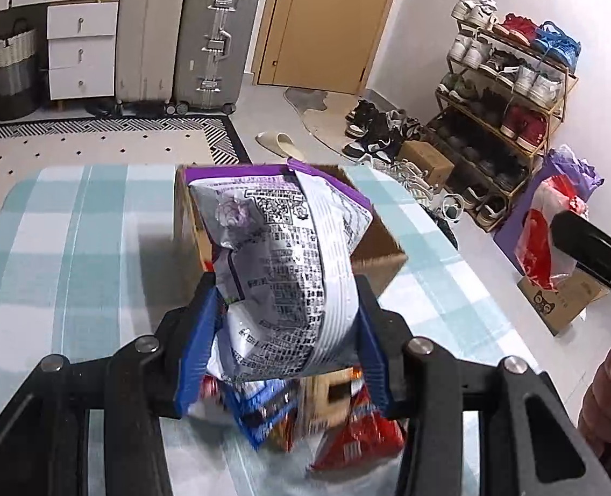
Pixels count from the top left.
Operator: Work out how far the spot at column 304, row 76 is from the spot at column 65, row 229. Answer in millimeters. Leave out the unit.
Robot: 2941
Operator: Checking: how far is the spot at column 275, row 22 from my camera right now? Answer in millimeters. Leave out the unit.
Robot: 2355
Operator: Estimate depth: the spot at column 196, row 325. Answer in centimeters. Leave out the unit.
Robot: 9.0
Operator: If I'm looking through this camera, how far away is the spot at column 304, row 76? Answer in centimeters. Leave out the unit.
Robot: 284.5
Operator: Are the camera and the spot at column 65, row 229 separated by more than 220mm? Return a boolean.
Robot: true
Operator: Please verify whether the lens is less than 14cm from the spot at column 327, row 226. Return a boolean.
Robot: true
